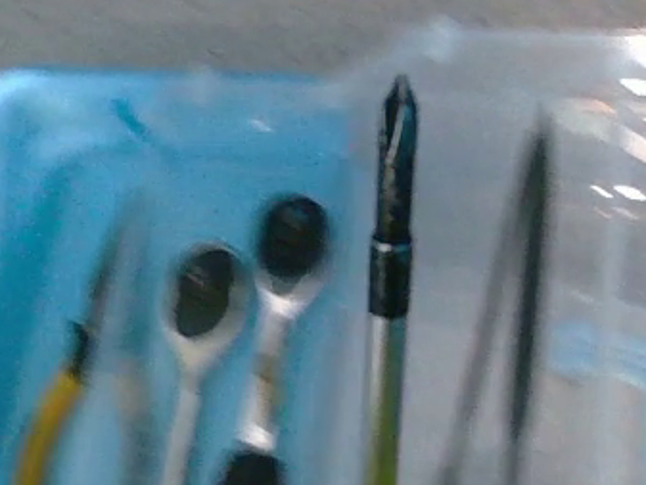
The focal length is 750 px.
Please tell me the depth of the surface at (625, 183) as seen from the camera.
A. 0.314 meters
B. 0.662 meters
A. 0.314 meters
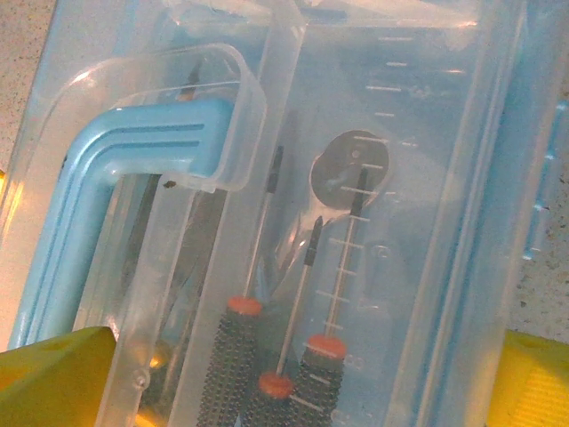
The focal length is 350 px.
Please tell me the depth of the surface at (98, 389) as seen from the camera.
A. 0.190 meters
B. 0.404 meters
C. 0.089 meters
C. 0.089 meters
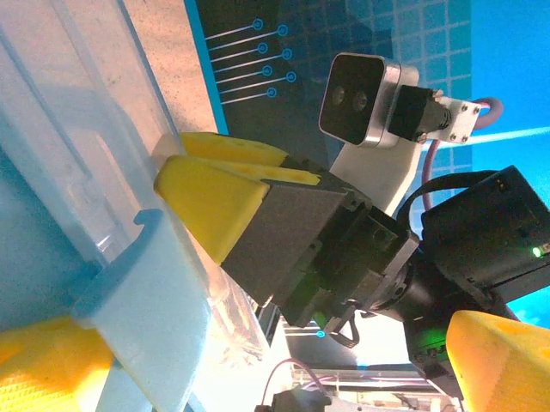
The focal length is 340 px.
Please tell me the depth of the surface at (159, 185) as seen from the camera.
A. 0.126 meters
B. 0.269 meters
A. 0.126 meters
